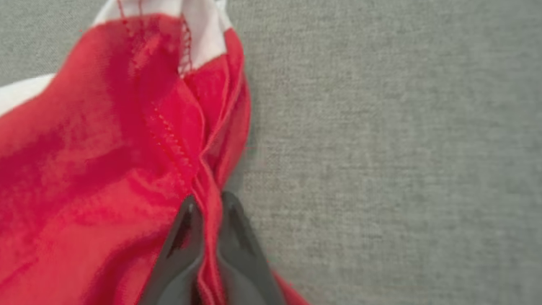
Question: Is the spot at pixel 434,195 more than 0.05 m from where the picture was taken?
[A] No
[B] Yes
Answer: [B]

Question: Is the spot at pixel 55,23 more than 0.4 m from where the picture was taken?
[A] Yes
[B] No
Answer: [B]

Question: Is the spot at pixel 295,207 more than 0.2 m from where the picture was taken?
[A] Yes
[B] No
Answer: [B]

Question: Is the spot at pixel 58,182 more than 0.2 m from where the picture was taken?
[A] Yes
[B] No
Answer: [B]

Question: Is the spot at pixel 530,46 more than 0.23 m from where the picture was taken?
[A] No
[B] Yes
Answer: [A]

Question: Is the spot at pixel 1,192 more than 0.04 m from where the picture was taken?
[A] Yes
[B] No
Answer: [A]

